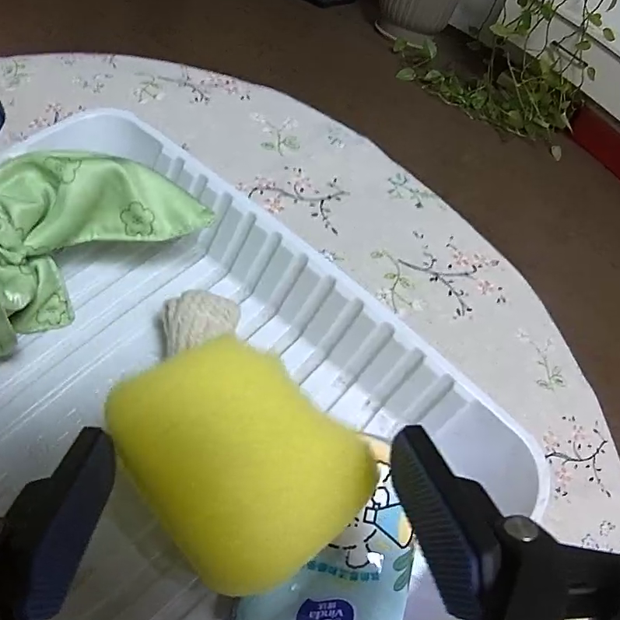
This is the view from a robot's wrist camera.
What's the grasp width for the square yellow sponge seen at (250, 478)? A rough figure will do.
51 millimetres

